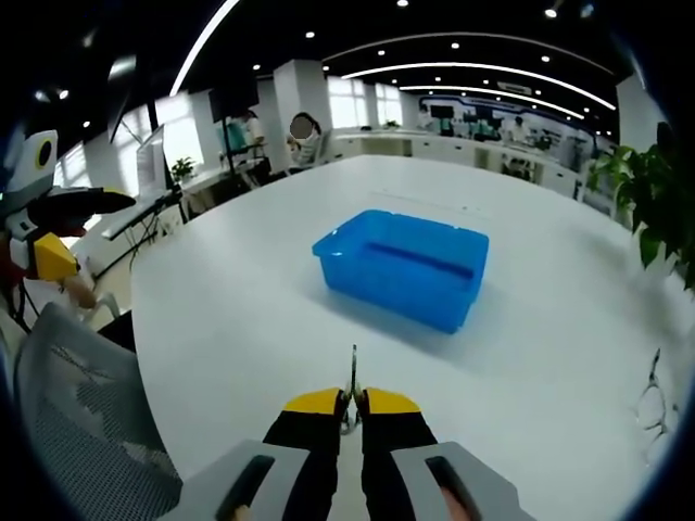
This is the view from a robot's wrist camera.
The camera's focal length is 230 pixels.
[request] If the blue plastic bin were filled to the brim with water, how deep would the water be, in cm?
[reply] 4.7 centimeters.
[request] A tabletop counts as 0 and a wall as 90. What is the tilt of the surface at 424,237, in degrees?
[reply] 81°.
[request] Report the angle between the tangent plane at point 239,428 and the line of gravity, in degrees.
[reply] 90°.
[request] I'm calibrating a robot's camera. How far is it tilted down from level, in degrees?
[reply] 34°.
